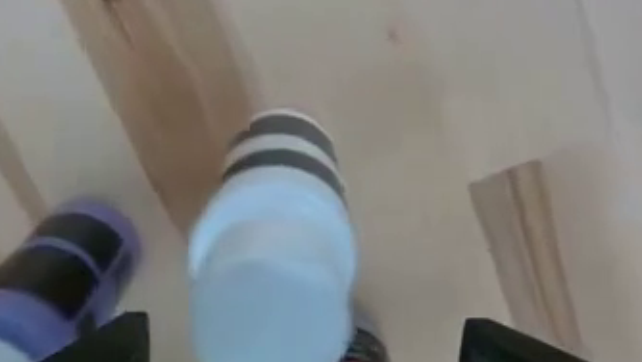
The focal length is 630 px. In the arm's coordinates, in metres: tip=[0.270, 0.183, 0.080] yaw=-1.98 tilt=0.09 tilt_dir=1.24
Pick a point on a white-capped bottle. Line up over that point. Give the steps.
White-capped bottle: pixel (271, 280)
Spot straight below the gripper: (312, 340)
Error right in the image: about -0.007 m
Error up in the image: about 0.014 m
Image right, in the arm's axes = (cos(yaw), sin(yaw)) = (cos(-1.98), sin(-1.98)) = (-0.398, -0.917)
Image up, in the arm's axes = (-sin(yaw), cos(yaw)) = (0.917, -0.398)
Move = error right * image right + error up * image up = -0.007 * (-0.398, -0.917) + 0.014 * (0.917, -0.398) = (0.016, 0.001) m
Goal = tip + move = (0.270, 0.183) + (0.016, 0.001) = (0.286, 0.184) m
Distance to move = sqrt(0.016^2 + 0.001^2) = 0.016 m
Already lined up (within 0.02 m)? 0.016 < 0.02, so yes
